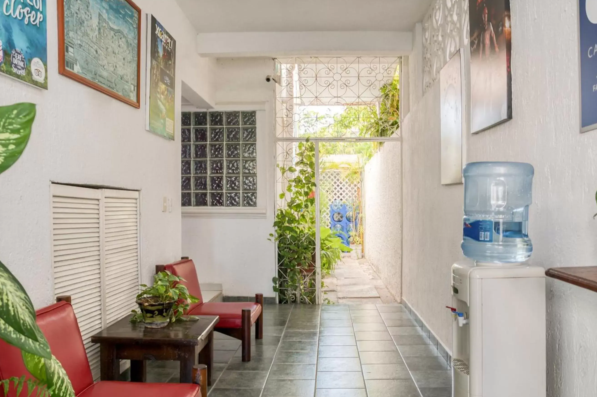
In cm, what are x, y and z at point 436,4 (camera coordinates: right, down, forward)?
(116, -162, 370)

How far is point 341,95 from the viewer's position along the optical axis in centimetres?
549

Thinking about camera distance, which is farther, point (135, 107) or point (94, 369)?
point (135, 107)

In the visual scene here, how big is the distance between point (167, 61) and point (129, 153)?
1.02 meters

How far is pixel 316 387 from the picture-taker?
2968 mm

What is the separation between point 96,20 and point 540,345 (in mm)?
2725

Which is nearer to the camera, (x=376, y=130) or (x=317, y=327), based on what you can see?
(x=317, y=327)

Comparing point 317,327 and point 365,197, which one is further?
point 365,197

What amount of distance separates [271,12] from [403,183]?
2.42 meters

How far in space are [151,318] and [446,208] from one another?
220cm

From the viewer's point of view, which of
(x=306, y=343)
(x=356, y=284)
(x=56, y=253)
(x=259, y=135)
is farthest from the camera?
(x=356, y=284)

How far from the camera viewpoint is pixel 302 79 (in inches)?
230

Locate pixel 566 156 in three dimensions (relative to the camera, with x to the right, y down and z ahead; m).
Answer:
(1.03, -0.16, 1.70)

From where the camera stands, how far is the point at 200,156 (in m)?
5.49

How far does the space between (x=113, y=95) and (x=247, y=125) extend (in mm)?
2797

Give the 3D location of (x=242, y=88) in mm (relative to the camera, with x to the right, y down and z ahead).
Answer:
(-685, -1357, 5508)

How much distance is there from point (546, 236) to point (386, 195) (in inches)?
186

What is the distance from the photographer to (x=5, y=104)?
6.30 ft

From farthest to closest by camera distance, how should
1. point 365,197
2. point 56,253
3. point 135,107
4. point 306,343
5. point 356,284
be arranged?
point 365,197 → point 356,284 → point 306,343 → point 135,107 → point 56,253

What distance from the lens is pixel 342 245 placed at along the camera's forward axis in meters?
8.85

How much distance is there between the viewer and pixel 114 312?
9.31 feet

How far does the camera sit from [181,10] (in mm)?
4094

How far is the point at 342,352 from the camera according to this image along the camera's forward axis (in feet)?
12.1
